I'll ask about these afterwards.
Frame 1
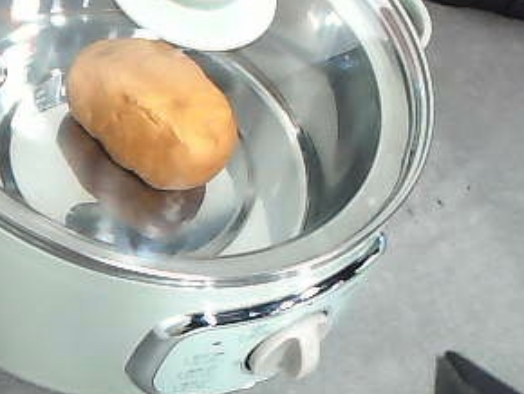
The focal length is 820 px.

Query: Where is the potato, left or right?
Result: left
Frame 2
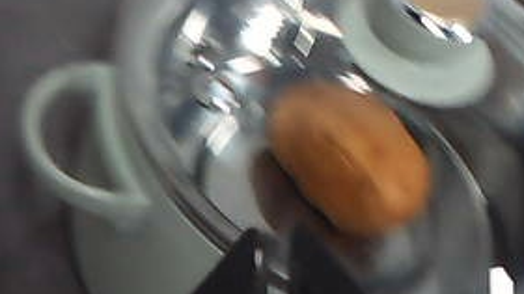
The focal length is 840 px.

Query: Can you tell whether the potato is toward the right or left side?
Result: right
